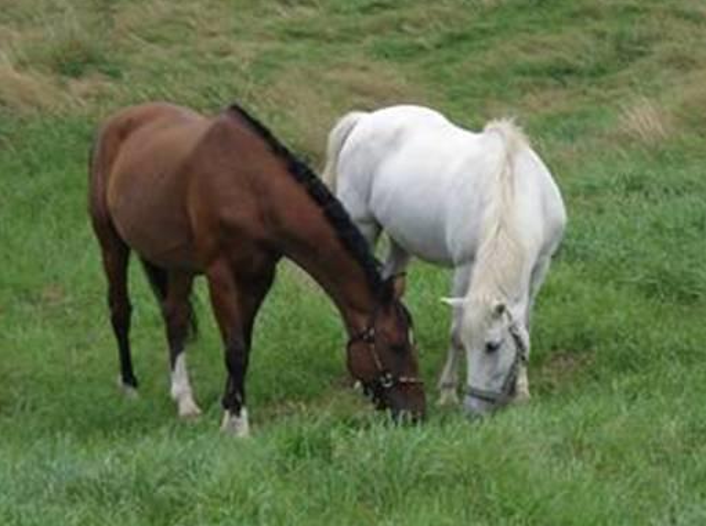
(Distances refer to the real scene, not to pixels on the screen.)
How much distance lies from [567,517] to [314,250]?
5693 millimetres

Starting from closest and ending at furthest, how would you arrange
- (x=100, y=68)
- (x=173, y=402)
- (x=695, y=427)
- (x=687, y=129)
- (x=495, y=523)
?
(x=495, y=523) < (x=695, y=427) < (x=173, y=402) < (x=687, y=129) < (x=100, y=68)

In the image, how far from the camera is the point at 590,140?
29277 mm

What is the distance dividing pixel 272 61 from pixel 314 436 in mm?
24186

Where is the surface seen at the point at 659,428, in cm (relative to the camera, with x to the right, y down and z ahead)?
(133, 72, 1318)

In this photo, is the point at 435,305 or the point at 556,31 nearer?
the point at 435,305

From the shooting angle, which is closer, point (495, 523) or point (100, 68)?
point (495, 523)

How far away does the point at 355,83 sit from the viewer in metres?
33.8

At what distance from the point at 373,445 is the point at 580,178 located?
14350 mm

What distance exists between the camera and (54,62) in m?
35.1

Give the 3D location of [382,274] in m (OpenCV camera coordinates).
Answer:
(0.16, 0.06, 16.27)

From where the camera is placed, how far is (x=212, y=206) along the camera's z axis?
1677 centimetres

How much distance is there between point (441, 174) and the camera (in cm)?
1794

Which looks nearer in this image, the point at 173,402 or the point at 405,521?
the point at 405,521

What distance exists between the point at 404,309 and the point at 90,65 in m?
20.1

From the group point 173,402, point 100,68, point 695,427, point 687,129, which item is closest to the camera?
point 695,427

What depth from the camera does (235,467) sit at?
11658mm

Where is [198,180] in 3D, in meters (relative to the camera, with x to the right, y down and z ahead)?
(-0.87, -0.46, 17.03)

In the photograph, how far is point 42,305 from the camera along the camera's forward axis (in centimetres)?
2259

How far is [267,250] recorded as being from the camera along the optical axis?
16640mm

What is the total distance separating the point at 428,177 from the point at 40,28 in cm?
2011

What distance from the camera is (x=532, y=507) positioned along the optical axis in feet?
36.0

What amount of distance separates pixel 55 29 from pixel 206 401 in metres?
18.5
